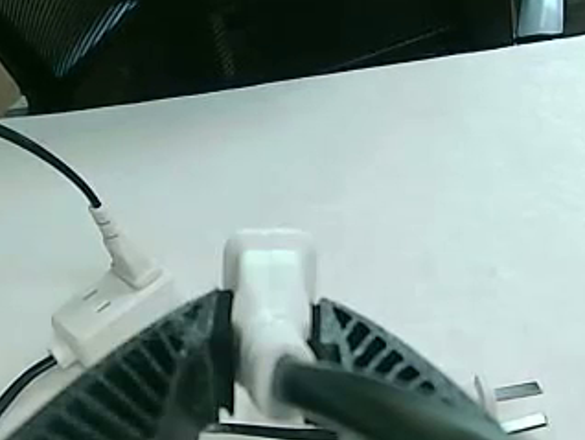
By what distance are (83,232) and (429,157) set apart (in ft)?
0.574

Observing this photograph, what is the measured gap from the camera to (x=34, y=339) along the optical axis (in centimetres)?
35.8

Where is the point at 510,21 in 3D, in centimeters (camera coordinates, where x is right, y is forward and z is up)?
(16.4, 61.8, 14.9)

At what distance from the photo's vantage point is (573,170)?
1.218 feet

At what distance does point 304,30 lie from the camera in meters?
0.650

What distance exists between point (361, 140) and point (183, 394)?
1.067 ft

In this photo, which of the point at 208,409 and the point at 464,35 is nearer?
the point at 208,409

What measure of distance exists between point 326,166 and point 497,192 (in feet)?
0.290

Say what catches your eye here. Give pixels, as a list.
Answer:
- white plug [267, 267]

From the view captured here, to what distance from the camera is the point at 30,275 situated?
1.298 feet

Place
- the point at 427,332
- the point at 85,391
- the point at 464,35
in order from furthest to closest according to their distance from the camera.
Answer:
the point at 464,35, the point at 427,332, the point at 85,391

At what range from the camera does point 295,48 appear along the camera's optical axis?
665 mm

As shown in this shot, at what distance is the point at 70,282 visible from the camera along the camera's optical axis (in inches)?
15.10

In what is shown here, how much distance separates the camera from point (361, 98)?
459 mm

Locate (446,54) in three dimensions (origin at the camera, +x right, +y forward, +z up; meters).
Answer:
(0.118, 0.632, 0.127)

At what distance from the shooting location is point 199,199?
417 mm

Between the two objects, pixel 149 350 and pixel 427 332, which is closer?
pixel 149 350
